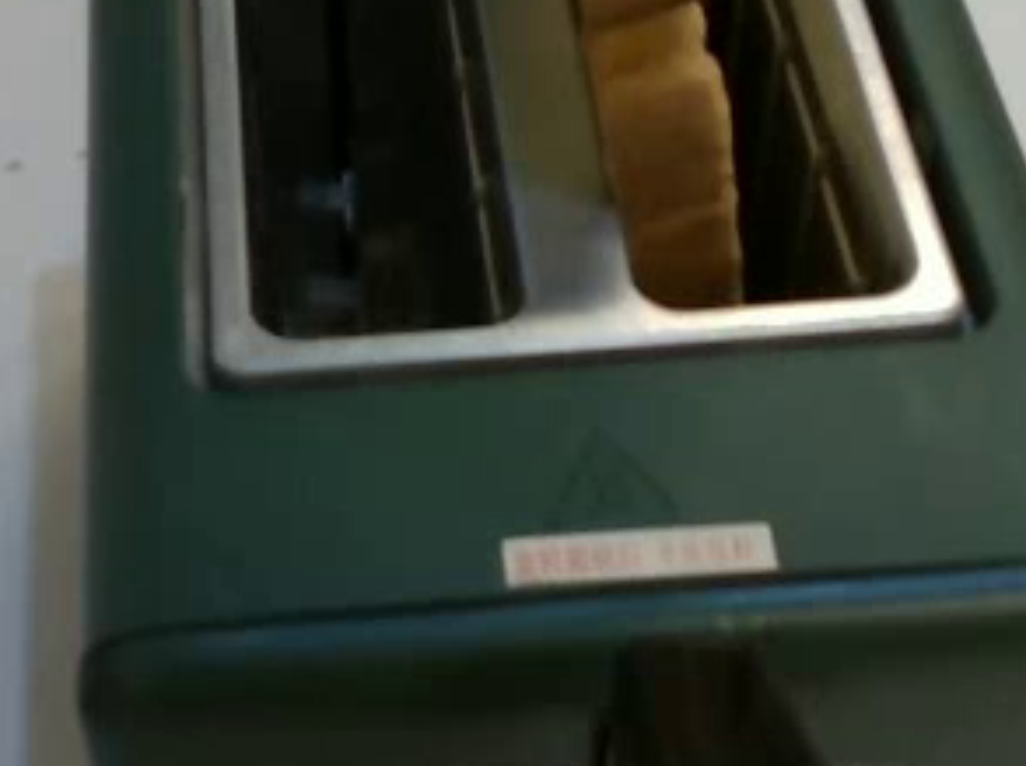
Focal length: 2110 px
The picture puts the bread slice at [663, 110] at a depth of 0.26 meters.
